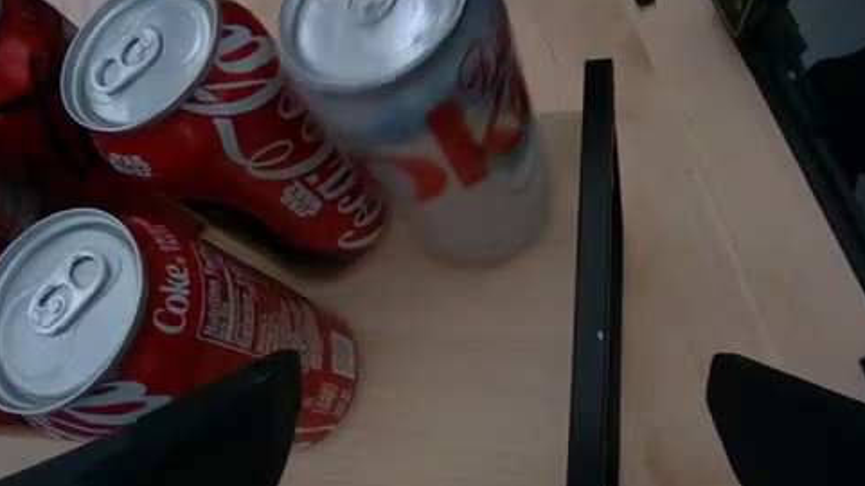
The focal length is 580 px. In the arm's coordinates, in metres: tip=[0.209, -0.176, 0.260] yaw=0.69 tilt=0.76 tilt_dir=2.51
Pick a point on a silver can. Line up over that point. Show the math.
Silver can: at (400, 53)
Spot straight below the gripper: (558, 448)
Error right in the picture ~ -0.025 m
Error up in the picture ~ 0.086 m
Picture right, in the arm's axes = (cos(yaw), sin(yaw)) = (cos(0.69), sin(0.69)) = (0.771, 0.637)
Picture up, in the arm's axes = (-sin(yaw), cos(yaw)) = (-0.637, 0.771)
Move = error right * picture right + error up * picture up = -0.025 * (0.771, 0.637) + 0.086 * (-0.637, 0.771) = (-0.074, 0.050) m
Goal = tip + move = (0.209, -0.176) + (-0.074, 0.050) = (0.135, -0.126) m
Length of the move = sqrt((-0.074)**2 + 0.050**2) = 0.089 m
Lined up before the move (within 0.02 m)? 0.089 >= 0.02, so no
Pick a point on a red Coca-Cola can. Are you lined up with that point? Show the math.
Red Coca-Cola can: at (123, 312)
Spot straight below the gripper: (558, 448)
Error right in the picture ~ -0.094 m
Error up in the picture ~ 0.022 m
Picture right, in the arm's axes = (cos(yaw), sin(yaw)) = (cos(0.69), sin(0.69)) = (0.771, 0.637)
Picture up, in the arm's axes = (-sin(yaw), cos(yaw)) = (-0.637, 0.771)
Move = error right * picture right + error up * picture up = -0.094 * (0.771, 0.637) + 0.022 * (-0.637, 0.771) = (-0.086, -0.043) m
Goal = tip + move = (0.209, -0.176) + (-0.086, -0.043) = (0.123, -0.219) m
Length of the move = sqrt((-0.086)**2 + (-0.043)**2) = 0.096 m
Lined up (within 0.02 m)? 0.096 >= 0.02, so no
